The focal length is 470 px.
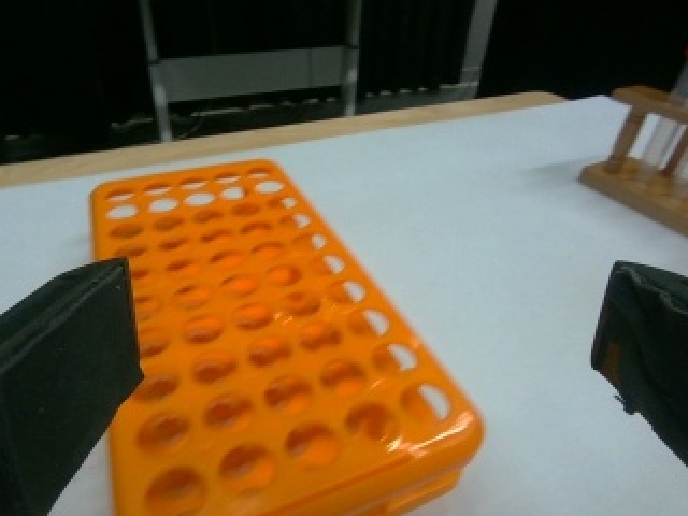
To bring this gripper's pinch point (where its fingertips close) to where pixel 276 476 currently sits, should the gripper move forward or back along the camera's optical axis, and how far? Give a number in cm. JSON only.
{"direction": "forward", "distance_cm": 3.4}

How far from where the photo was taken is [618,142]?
417 mm

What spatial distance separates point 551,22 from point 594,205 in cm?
112.1

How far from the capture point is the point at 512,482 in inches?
7.99

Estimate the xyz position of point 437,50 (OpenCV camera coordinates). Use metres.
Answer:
(0.499, -1.114, 2.528)

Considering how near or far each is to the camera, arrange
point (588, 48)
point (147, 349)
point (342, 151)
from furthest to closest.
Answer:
point (588, 48), point (342, 151), point (147, 349)

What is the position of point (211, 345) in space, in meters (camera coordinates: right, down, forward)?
(-0.055, 0.036, 0.191)

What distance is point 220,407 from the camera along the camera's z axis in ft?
0.558

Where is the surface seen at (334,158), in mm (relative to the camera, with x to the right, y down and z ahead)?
(-10, -97, 456)

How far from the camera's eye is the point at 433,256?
33.4 cm

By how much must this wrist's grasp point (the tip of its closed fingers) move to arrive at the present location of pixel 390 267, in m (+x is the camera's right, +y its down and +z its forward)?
(0.027, -0.001, 0.207)

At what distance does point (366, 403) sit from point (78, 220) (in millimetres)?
281

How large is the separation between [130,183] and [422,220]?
0.216 meters

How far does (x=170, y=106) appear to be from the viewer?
2.088 meters

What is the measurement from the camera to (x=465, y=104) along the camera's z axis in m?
0.673

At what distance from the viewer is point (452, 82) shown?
269.1cm

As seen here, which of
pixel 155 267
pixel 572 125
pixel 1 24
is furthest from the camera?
pixel 1 24

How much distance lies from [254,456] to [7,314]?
0.362 ft

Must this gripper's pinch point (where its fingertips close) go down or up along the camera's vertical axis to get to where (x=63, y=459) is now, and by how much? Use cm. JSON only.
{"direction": "down", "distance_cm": 2.1}

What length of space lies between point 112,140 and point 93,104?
13.4 cm

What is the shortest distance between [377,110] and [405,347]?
7.530ft

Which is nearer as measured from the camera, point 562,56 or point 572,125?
point 572,125

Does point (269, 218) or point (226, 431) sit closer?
point (226, 431)

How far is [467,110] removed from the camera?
0.651 metres

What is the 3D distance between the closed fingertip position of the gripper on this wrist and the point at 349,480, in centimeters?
7.3

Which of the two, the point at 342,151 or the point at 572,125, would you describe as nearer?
the point at 342,151

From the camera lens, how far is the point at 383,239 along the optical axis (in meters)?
0.347
